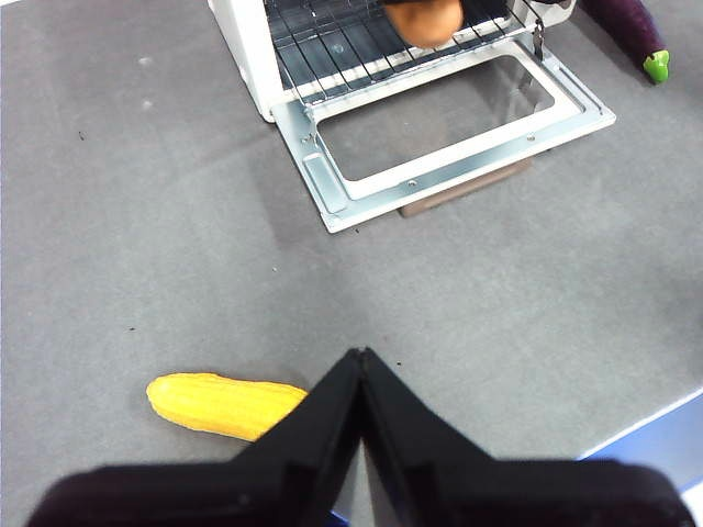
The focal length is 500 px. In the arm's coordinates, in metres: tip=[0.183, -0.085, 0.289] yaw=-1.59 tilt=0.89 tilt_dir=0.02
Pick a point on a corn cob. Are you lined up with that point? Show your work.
Corn cob: pixel (225, 402)
Going straight down, the gripper lands at: (380, 501)
Error right in the image ≈ -0.111 m
Error up in the image ≈ 0.063 m
Image right, in the arm's axes = (cos(yaw), sin(yaw)) = (cos(-1.59), sin(-1.59)) = (-0.019, -1.000)
Image up, in the arm's axes = (-sin(yaw), cos(yaw)) = (1.000, -0.019)
Move = error right × image right + error up × image up = -0.111 × (-0.019, -1.000) + 0.063 × (1.000, -0.019) = (0.065, 0.110) m
New position = tip + move = (0.183, -0.085) + (0.065, 0.110) = (0.248, 0.025) m
Distance to move = √(0.065² + 0.110²) = 0.128 m
Lined up (within 0.02 m)? 0.128 ≥ 0.02, so no
